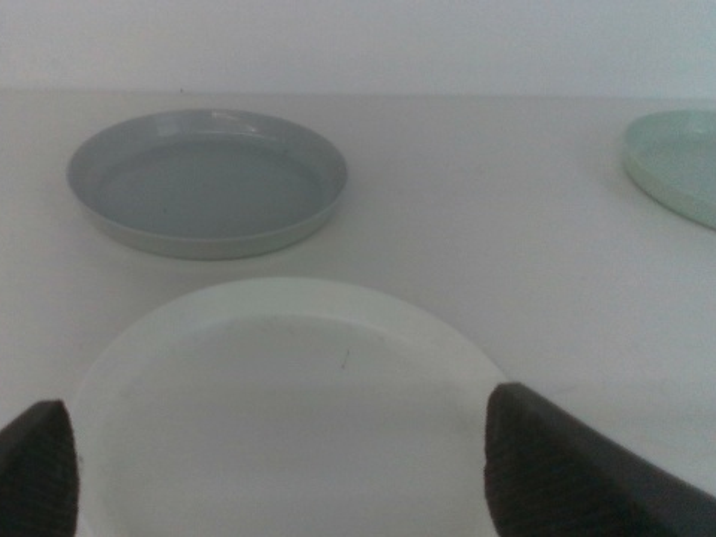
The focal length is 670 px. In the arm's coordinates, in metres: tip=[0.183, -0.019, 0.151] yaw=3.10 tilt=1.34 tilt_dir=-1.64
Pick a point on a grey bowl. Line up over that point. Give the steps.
Grey bowl: at (202, 184)
Going straight down, the gripper lands: below the picture
Error right in the picture ≈ -0.036 m
Error up in the picture ≈ 0.351 m
Picture right, in the arm's axes = (cos(yaw), sin(yaw)) = (cos(3.10), sin(3.10)) = (-0.999, 0.042)
Picture up, in the arm's axes = (-sin(yaw), cos(yaw)) = (-0.042, -0.999)
Move = error right × picture right + error up × picture up = -0.036 × (-0.999, 0.042) + 0.351 × (-0.042, -0.999) = (0.021, -0.352) m
Target = tip + move = (0.183, -0.019) + (0.021, -0.352) = (0.204, -0.371) m
Length of the move = √(0.021² + (-0.352)²) = 0.353 m
Already lined up (within 0.02 m)? 0.353 ≥ 0.02, so no
